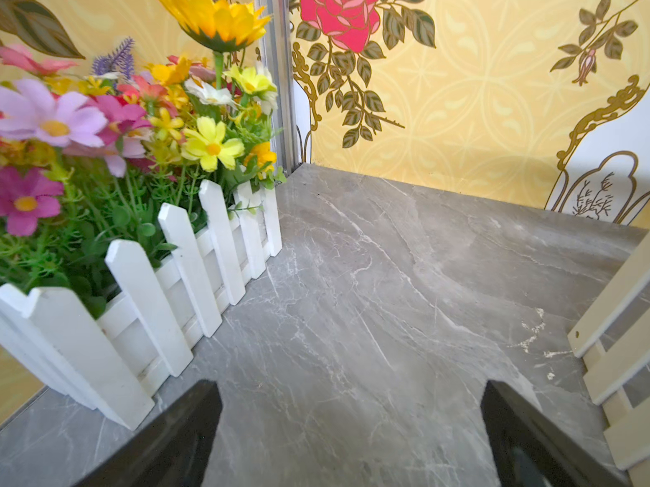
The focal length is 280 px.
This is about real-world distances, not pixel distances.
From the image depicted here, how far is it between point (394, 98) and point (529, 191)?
268 millimetres

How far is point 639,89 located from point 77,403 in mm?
670

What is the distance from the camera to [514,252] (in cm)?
33.9

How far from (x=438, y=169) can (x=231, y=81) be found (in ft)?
1.260

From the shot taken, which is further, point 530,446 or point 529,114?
point 529,114

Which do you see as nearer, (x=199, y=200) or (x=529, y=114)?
(x=199, y=200)

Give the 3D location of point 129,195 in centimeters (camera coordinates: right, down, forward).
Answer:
(-12.0, -2.8, 18.3)

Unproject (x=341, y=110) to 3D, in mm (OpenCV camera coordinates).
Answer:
(32, -220, 490)

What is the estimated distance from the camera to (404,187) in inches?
18.54

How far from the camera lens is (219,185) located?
22.3cm

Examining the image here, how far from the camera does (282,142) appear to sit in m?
0.510

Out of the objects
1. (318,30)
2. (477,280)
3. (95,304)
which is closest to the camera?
(95,304)

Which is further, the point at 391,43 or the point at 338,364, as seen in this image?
the point at 391,43

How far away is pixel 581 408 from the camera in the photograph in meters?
0.200

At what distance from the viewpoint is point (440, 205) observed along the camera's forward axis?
0.424 m

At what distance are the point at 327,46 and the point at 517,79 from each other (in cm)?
28.9

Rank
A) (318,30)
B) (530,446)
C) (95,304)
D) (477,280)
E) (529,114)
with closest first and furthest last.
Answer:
(530,446)
(95,304)
(477,280)
(529,114)
(318,30)

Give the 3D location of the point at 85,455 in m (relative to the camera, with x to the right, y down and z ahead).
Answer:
(-0.153, 0.128, 0.195)

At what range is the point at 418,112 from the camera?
44.3cm

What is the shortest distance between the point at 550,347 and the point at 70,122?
35.8 cm

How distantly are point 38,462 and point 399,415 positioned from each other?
0.776 feet

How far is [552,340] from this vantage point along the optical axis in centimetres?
24.3

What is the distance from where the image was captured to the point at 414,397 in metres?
0.211
